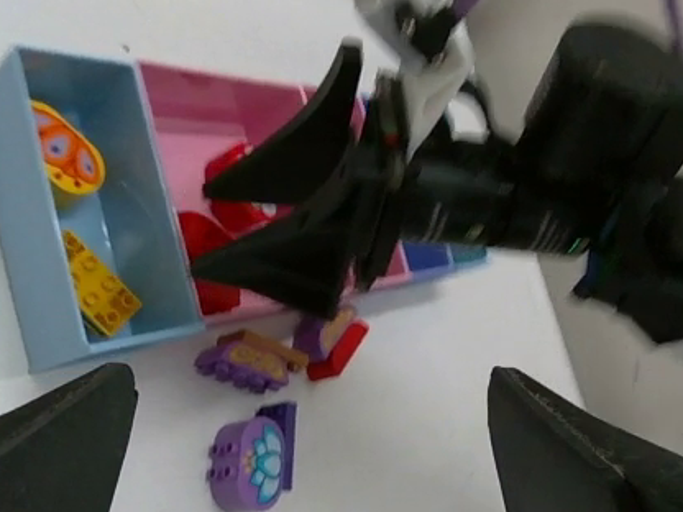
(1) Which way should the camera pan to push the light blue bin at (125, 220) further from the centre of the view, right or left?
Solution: Right.
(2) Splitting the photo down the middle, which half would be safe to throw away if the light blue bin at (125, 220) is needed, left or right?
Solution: Right.
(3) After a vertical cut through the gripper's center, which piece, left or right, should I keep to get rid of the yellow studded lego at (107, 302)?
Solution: Right.
